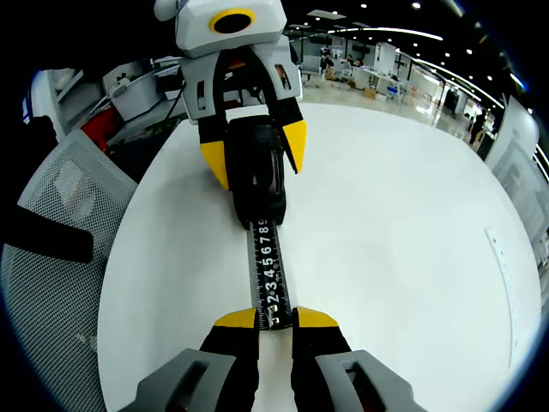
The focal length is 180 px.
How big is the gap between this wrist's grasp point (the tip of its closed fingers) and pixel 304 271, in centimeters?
3.4

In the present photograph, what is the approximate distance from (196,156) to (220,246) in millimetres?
177

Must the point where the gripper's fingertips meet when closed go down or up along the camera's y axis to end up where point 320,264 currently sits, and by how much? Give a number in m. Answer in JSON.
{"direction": "up", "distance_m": 0.022}

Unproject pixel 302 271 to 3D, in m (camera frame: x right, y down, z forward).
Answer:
(0.022, 0.044, 0.147)

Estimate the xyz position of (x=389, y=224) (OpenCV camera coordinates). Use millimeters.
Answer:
(123, 6, 172)

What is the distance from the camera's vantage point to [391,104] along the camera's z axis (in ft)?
9.046

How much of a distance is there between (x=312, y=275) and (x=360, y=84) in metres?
4.624

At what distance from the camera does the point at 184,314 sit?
0.124 metres

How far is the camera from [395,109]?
8.408ft

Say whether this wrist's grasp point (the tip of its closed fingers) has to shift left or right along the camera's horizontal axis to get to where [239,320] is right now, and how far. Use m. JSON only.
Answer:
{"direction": "left", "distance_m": 0.023}

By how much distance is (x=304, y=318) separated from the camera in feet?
0.281

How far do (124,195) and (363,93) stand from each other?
4411 millimetres

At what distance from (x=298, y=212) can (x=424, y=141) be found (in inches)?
16.22

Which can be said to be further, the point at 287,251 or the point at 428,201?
the point at 428,201

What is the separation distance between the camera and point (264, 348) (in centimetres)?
11.0

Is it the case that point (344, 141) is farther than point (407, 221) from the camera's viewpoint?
Yes

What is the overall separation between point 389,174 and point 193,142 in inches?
13.47

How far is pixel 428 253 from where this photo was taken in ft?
0.482

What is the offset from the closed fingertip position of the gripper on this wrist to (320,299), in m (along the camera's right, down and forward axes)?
(0.031, 0.003, 0.007)

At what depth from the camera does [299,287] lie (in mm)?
139

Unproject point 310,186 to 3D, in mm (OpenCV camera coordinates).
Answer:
(39, -37, 206)

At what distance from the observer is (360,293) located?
13.3 centimetres

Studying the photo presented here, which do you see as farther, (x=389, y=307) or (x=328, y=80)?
(x=328, y=80)

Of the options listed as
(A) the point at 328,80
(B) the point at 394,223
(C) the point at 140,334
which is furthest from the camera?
(A) the point at 328,80

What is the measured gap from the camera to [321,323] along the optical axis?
8.0 centimetres

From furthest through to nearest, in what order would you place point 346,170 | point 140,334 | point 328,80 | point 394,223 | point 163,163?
point 328,80 → point 163,163 → point 346,170 → point 394,223 → point 140,334

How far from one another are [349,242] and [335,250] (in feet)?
0.055
